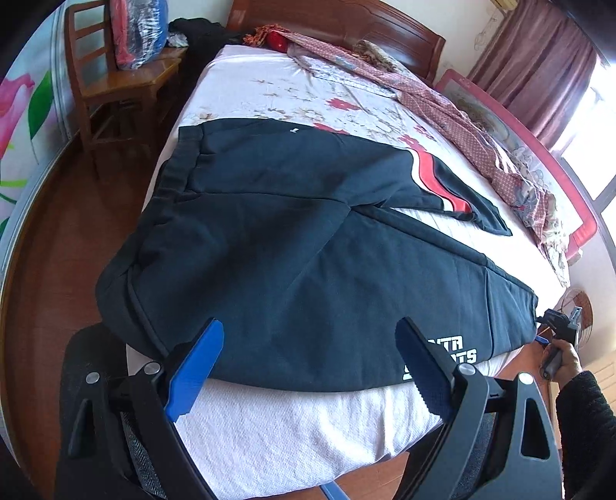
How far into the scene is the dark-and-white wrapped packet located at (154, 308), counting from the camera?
I don't see a dark-and-white wrapped packet.
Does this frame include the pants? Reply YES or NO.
YES
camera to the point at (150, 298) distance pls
about 0.153 m
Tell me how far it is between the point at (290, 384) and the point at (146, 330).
about 0.121 m
